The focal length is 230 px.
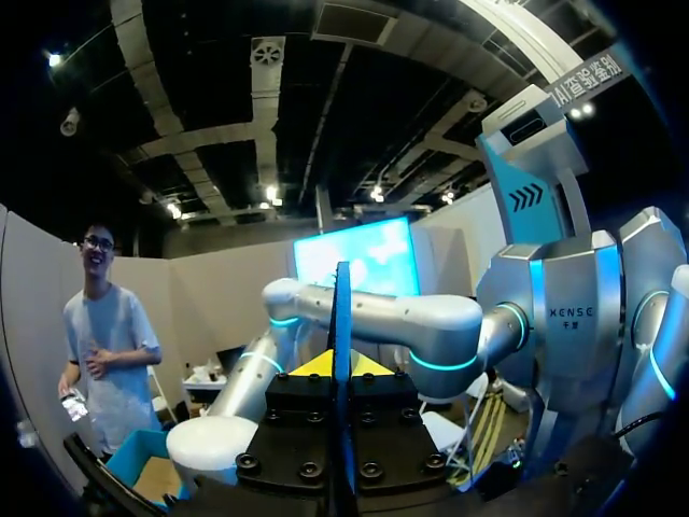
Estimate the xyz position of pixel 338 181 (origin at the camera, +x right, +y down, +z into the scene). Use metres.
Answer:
(-0.126, -2.498, 6.609)

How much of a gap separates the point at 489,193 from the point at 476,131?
12.571ft

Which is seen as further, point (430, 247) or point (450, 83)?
point (450, 83)

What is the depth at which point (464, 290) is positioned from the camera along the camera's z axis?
259.8cm

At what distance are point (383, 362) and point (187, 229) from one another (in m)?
8.067

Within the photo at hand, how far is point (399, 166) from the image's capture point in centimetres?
607.2

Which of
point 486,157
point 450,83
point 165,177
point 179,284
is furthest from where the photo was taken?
point 165,177

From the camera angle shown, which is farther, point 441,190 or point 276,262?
point 441,190

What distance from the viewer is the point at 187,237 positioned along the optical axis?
22.585 feet

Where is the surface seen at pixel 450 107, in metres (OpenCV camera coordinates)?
(2.570, -3.734, 4.030)

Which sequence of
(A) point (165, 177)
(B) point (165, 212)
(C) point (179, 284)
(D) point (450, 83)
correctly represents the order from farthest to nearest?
(B) point (165, 212)
(A) point (165, 177)
(D) point (450, 83)
(C) point (179, 284)

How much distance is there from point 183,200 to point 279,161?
3663 millimetres

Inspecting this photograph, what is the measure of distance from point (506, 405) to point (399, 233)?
193.7 centimetres

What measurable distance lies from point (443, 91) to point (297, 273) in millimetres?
4968

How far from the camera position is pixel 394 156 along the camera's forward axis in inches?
226.35

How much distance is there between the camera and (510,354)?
42.2 centimetres

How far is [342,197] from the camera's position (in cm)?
724.7

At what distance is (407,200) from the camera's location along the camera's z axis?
23.815 ft

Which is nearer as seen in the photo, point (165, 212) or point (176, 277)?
point (176, 277)

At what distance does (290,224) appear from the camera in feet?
25.535

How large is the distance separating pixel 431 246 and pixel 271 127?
4236 mm

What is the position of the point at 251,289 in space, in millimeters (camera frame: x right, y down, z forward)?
(-957, 266, 2245)

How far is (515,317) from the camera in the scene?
38.5 centimetres
